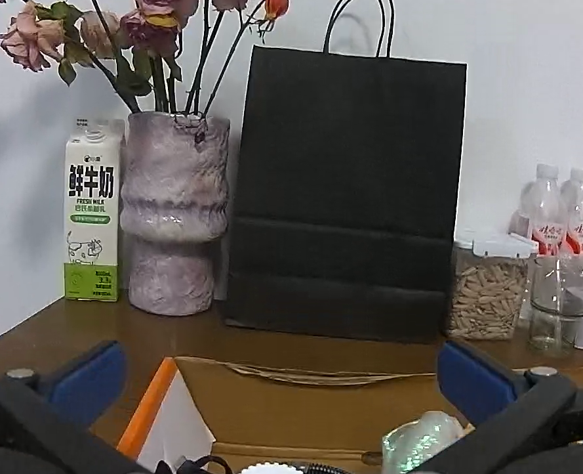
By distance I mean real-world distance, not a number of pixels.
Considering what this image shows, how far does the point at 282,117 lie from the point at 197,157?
10.9 cm

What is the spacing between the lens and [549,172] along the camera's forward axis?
24.23 inches

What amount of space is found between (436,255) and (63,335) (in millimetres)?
435

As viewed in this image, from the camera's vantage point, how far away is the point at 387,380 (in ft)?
1.046

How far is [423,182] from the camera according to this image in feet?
1.799

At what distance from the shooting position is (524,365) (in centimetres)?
51.4

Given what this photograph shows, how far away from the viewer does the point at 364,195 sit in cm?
55.9

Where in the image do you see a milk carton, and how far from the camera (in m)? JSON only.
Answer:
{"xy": [92, 216], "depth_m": 0.590}

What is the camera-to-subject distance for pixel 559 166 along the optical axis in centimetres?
64.6

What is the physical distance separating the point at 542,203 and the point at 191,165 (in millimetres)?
475

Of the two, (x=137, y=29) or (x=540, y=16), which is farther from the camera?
(x=540, y=16)

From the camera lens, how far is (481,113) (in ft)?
2.107

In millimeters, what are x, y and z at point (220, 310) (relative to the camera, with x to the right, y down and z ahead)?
(-93, 96, 628)

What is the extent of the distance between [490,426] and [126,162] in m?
0.569

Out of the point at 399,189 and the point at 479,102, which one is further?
the point at 479,102

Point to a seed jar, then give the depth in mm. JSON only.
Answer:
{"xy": [487, 292], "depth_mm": 570}

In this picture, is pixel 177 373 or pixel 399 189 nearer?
pixel 177 373

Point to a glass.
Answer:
(559, 302)

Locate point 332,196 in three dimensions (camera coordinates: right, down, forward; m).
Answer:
(0.047, -0.046, 0.562)

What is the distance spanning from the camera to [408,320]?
568 mm

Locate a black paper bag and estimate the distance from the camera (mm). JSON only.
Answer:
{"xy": [346, 203], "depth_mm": 561}
